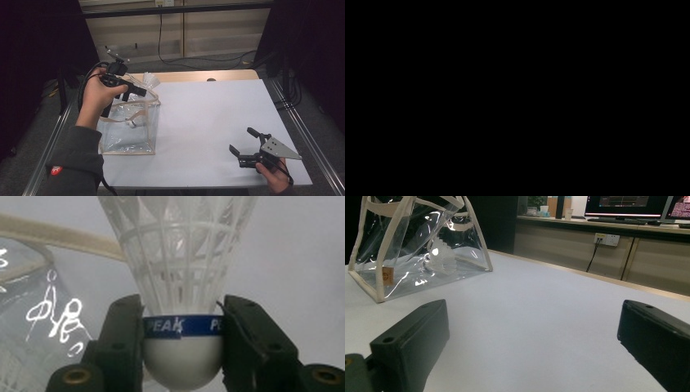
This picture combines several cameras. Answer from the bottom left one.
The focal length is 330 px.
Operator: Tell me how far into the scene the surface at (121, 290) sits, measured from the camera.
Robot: about 34.4 centimeters
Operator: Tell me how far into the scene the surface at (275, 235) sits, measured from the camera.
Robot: about 44.4 centimeters
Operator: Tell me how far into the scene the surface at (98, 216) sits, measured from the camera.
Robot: about 36.2 centimeters
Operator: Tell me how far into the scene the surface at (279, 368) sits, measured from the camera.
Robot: about 7.6 centimeters
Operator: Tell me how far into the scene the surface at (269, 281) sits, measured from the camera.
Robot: about 41.5 centimeters
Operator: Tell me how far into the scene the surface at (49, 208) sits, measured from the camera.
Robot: about 34.5 centimeters
